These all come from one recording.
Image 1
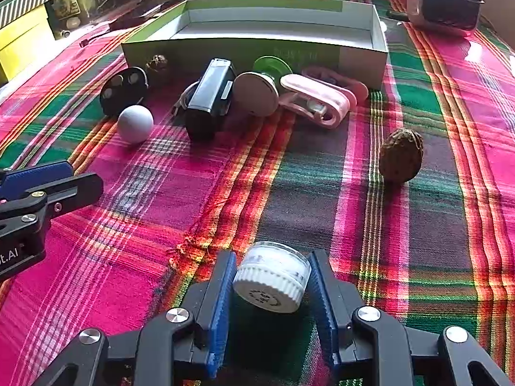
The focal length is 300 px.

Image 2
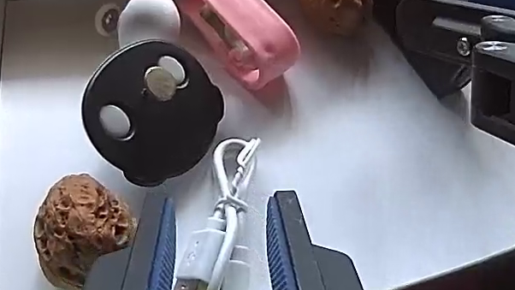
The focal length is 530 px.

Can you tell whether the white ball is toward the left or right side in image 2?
left
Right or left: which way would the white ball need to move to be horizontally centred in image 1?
right
